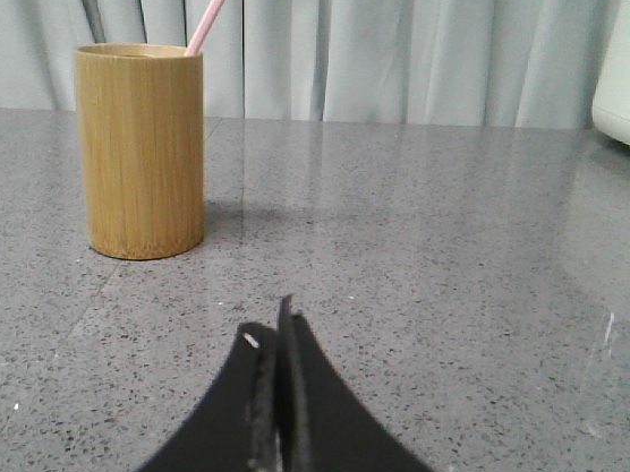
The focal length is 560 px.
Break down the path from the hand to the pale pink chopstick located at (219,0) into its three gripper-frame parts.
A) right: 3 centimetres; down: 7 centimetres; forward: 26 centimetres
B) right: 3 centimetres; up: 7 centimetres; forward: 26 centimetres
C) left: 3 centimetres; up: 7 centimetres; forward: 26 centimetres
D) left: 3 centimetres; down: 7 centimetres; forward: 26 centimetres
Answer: C)
